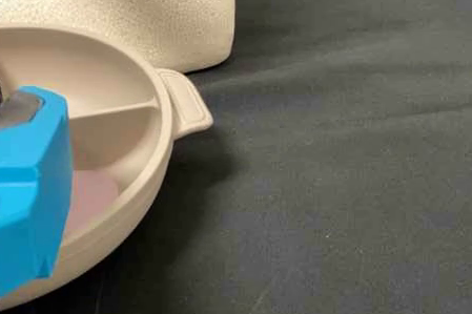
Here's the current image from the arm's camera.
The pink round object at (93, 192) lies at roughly 22 cm from the camera.
